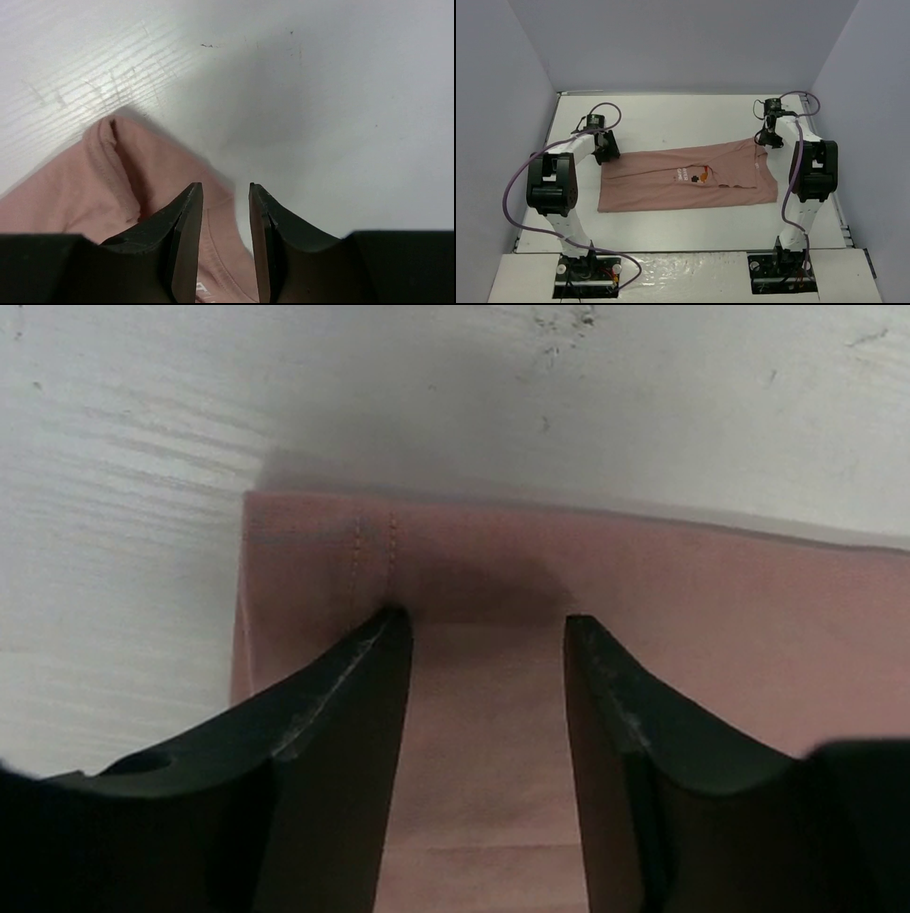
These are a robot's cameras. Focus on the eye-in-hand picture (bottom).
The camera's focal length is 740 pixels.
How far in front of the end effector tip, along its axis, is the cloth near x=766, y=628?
Approximately 0.011 metres.

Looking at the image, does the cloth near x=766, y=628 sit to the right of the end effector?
yes

